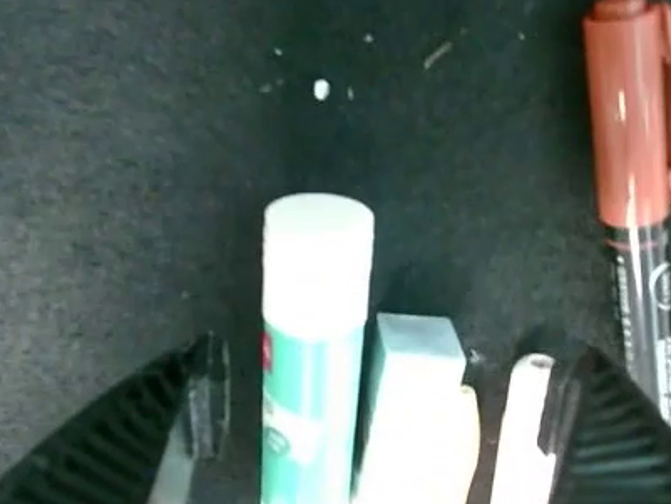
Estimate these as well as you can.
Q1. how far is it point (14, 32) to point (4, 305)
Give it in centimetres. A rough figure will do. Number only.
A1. 6

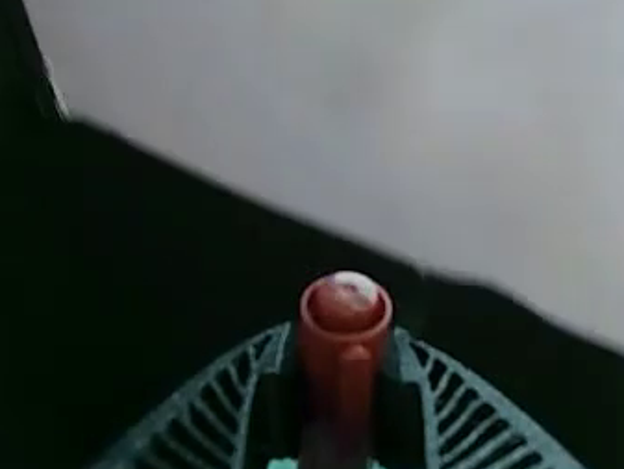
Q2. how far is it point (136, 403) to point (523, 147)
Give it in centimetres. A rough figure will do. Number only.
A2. 25

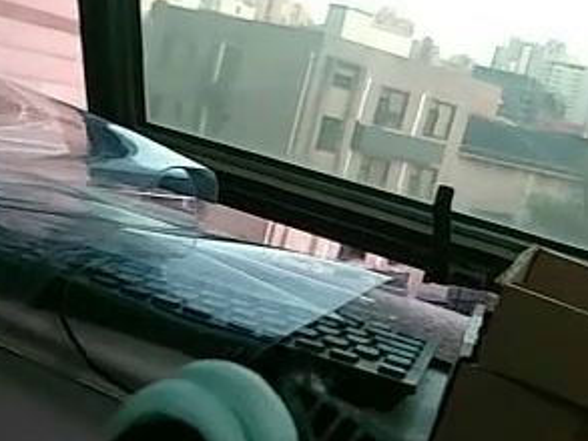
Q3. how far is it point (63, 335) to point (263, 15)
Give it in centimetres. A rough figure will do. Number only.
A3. 45

